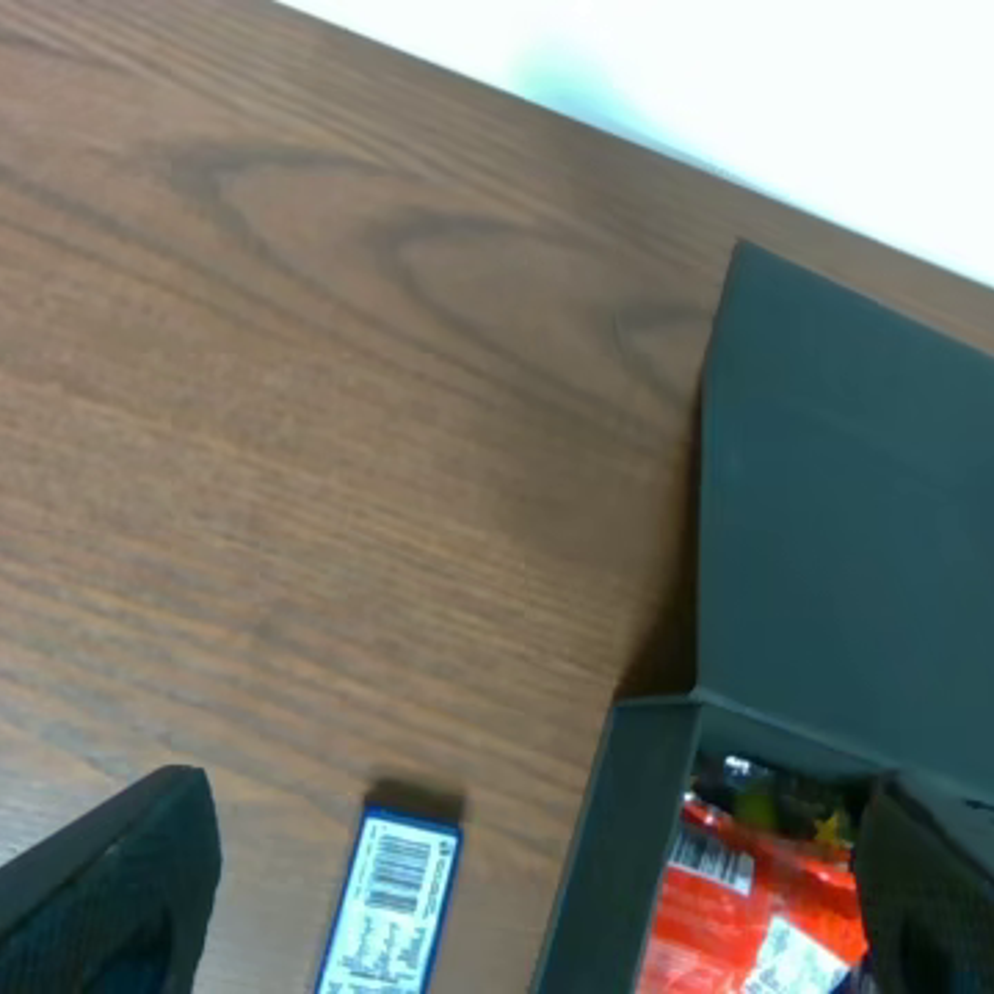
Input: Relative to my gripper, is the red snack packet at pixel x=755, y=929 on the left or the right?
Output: Right, no doubt.
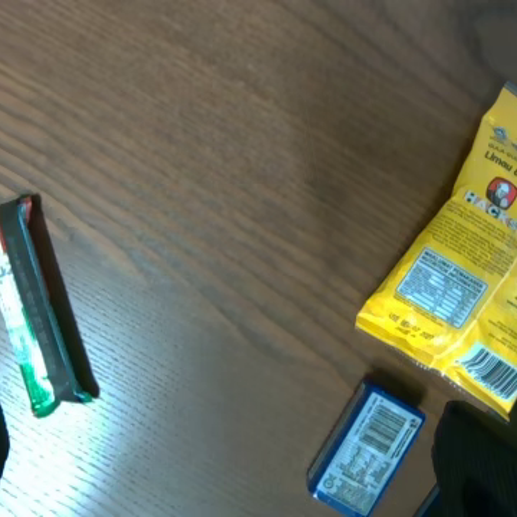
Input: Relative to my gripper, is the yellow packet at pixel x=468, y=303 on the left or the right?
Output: Right, no doubt.
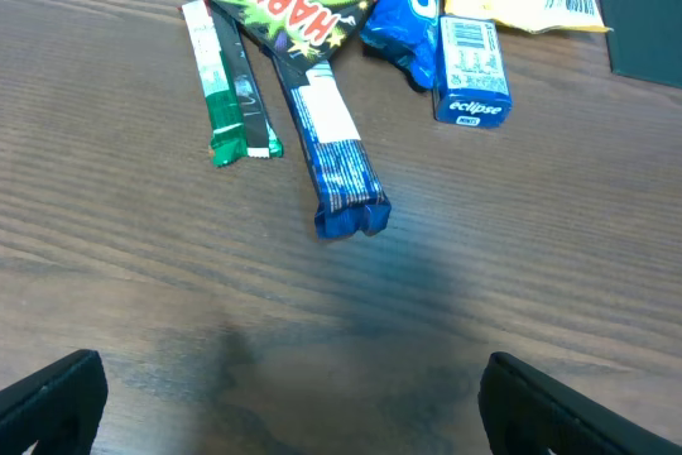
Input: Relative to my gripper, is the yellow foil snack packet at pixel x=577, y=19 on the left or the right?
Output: Right, no doubt.
